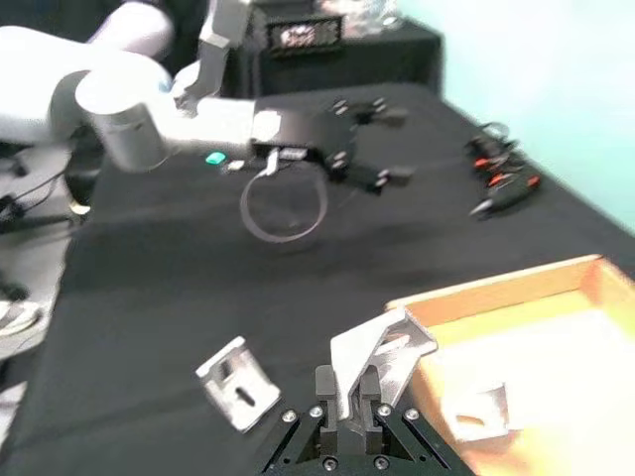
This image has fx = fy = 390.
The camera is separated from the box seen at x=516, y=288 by 33.6 cm.
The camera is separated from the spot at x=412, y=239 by 42.4 cm.
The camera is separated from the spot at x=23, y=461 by 25.9 cm.
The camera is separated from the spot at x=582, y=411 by 27.7 cm.
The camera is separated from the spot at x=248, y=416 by 27.3 cm.
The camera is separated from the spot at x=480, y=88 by 102.3 cm.
